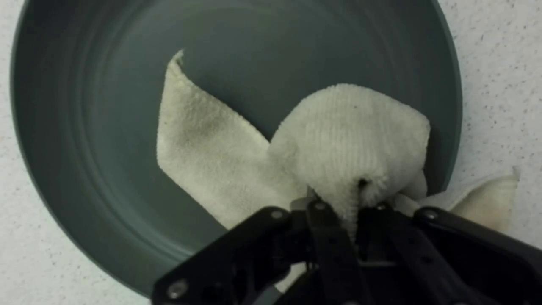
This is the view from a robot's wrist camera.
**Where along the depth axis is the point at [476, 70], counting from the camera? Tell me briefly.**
Around 188 millimetres.

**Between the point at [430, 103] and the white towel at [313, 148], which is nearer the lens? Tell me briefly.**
Closer: the white towel at [313, 148]

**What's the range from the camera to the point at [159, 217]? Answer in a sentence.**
It's about 219 millimetres away.

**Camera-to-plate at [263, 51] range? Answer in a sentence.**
That's 191 millimetres.

